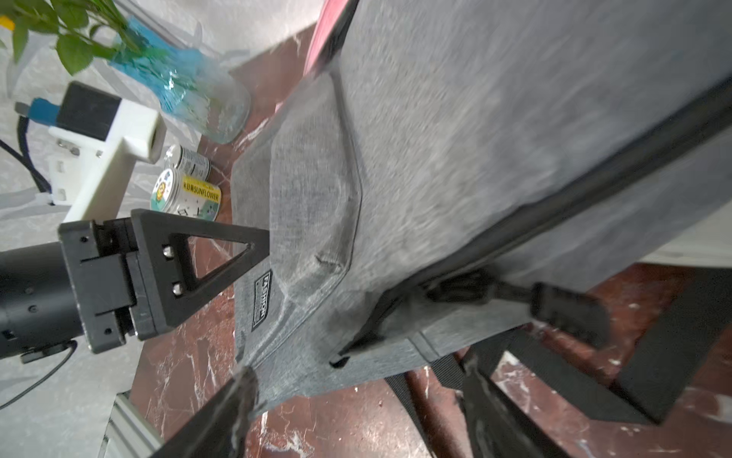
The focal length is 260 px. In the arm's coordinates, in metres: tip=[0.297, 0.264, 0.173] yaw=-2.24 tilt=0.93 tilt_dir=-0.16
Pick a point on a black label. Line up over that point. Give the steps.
Black label: at (263, 283)
Spot straight below the gripper: (461, 344)
Error right in the picture ≈ -0.126 m
Error up in the picture ≈ 0.045 m
Picture right, in the arm's axes = (cos(yaw), sin(yaw)) = (cos(-2.24), sin(-2.24)) = (-0.620, -0.784)
Picture up, in the arm's axes = (-sin(yaw), cos(yaw)) = (0.784, -0.620)
Move = error right × picture right + error up × picture up = -0.126 × (-0.620, -0.784) + 0.045 × (0.784, -0.620) = (0.113, 0.071) m
New position = tip + move = (0.297, 0.264) + (0.113, 0.071) = (0.410, 0.335) m
Length of the move = √(0.113² + 0.071²) = 0.133 m
Lined up already (within 0.02 m)? 0.133 ≥ 0.02, so no
